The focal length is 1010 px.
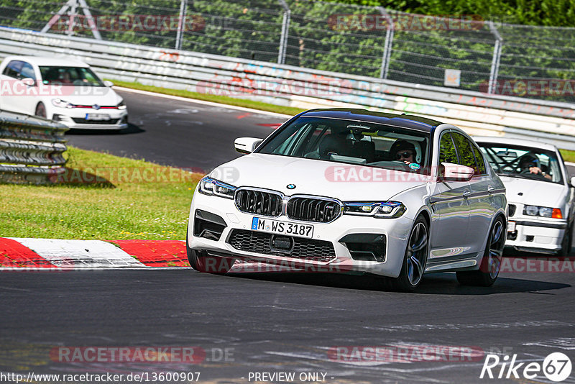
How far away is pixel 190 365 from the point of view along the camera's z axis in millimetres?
5496

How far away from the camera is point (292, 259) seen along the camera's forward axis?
829 cm

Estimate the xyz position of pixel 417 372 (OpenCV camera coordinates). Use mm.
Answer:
(753, 1040, 5809)

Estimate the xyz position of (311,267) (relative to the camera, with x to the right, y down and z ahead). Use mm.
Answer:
(200, 623, 8336)

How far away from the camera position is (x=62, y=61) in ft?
76.5

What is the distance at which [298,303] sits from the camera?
771cm

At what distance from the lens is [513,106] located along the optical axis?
24422 mm

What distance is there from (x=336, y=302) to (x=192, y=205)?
1684 millimetres

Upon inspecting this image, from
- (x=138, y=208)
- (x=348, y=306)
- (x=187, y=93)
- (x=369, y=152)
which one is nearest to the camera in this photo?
(x=348, y=306)

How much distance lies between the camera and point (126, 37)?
29.5m

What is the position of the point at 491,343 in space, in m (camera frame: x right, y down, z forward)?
(1.42, 1.05, 6.97)

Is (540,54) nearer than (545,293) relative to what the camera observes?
No

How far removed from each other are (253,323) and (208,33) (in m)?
21.9

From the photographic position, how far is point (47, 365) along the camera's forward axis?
524 centimetres

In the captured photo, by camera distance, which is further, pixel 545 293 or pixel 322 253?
pixel 545 293

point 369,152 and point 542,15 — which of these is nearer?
point 369,152

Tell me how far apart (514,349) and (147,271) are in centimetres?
365

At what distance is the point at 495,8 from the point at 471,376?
25302 millimetres

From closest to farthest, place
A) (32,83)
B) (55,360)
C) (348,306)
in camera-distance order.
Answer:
(55,360) < (348,306) < (32,83)

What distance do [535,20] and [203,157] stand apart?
543 inches

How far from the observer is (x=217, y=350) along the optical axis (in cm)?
588

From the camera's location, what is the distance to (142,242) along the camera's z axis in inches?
411

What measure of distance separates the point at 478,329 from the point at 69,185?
34.4 feet
